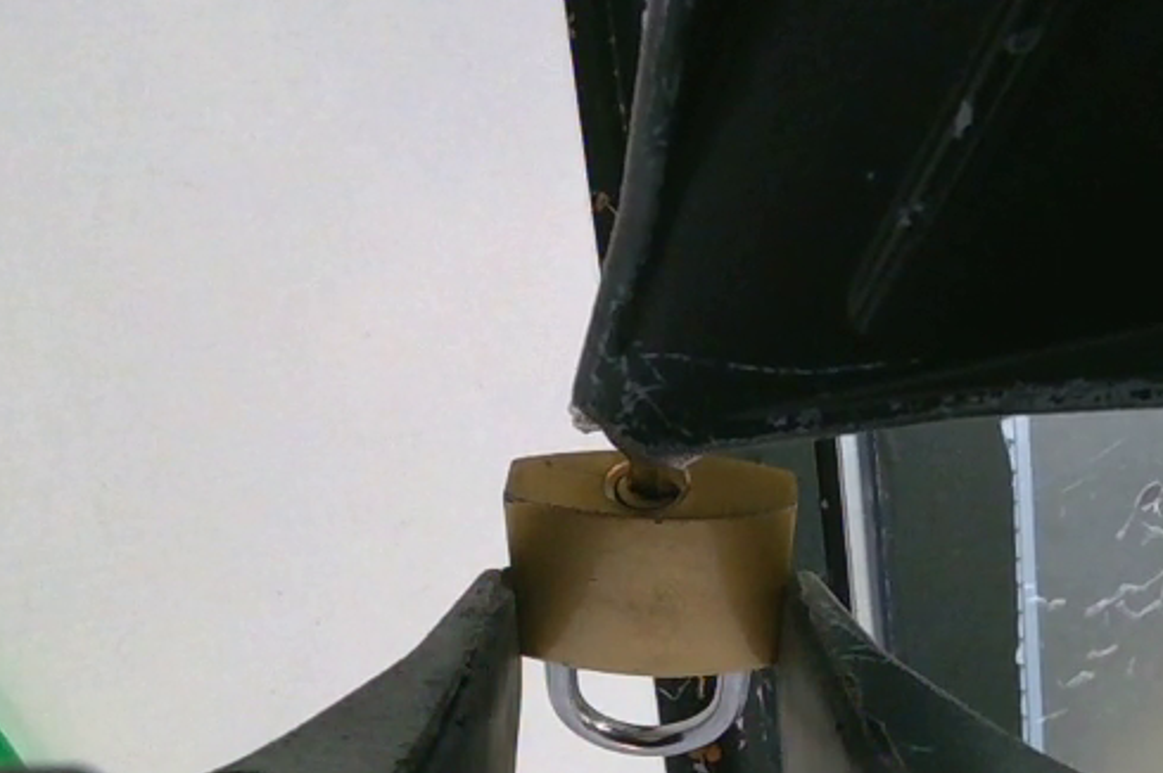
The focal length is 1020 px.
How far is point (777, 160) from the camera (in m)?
0.081
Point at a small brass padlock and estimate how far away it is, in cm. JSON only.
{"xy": [646, 572], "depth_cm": 12.7}
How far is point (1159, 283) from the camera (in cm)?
7.1
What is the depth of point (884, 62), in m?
0.072
